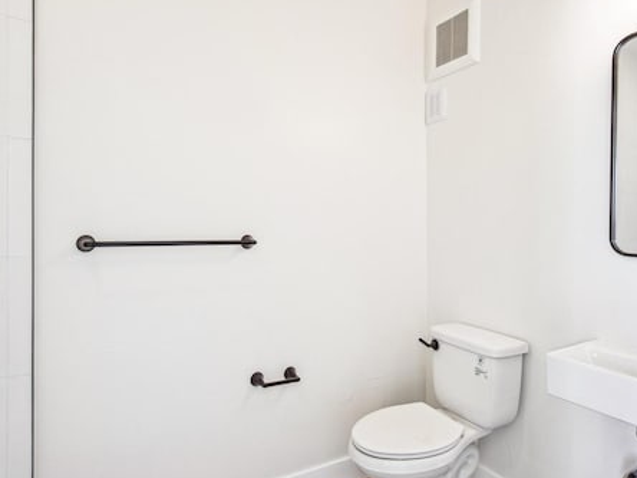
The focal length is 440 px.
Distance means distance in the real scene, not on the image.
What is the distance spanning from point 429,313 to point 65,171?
1.64 meters

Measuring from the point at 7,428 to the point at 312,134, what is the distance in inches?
56.6

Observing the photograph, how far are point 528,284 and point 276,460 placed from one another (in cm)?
121

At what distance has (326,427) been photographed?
192 cm

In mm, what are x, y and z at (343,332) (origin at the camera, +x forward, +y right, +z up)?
(1946, 111, -409)

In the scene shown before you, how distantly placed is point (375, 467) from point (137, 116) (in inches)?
55.6

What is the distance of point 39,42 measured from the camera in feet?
4.41

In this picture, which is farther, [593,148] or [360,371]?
[360,371]

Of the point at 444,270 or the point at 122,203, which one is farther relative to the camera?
the point at 444,270

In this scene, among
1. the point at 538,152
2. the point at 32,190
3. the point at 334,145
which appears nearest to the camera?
the point at 32,190

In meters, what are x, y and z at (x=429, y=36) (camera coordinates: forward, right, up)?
(2.05, 0.53, 0.97)

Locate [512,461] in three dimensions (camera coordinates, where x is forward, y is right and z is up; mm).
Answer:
(1744, 762, -868)

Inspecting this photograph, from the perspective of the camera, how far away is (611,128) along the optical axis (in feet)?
4.48

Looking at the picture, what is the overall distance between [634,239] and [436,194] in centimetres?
87

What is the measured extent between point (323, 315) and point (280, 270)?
0.94 feet

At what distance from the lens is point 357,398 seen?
1990mm

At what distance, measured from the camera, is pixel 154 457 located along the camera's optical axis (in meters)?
1.57

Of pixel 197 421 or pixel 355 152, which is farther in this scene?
pixel 355 152

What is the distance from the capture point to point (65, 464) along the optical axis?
144cm

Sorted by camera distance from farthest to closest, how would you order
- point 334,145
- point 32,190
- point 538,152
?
point 334,145, point 538,152, point 32,190

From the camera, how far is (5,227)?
130 centimetres

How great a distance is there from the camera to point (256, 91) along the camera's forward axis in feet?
5.58

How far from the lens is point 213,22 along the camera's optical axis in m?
1.61
